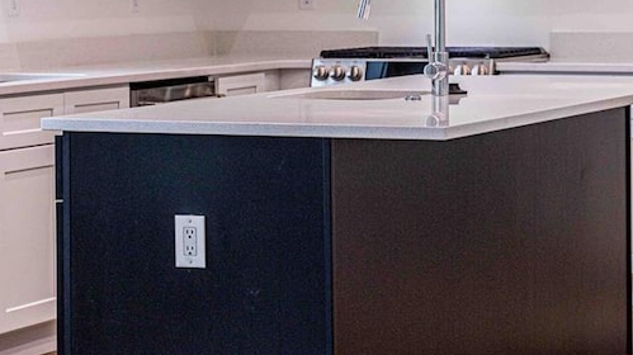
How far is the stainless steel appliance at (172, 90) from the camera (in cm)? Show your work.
Opposite edges: (129, 96), (215, 84)
Real size ≈ 29.4 cm
Apparent size = sqrt((215 - 129)^2 + (96 - 84)^2) = 87 px
Focal length ≈ 1700 px
Distance = focal length * real size / apparent size = 1700 * 29.4 / 87 = 574.5 cm
